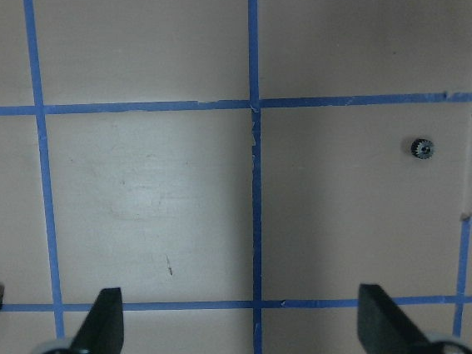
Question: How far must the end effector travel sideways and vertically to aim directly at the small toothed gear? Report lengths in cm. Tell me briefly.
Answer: 22.6cm right and 3.3cm up.

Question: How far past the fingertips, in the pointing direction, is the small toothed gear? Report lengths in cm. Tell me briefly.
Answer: Close to 27.7cm.

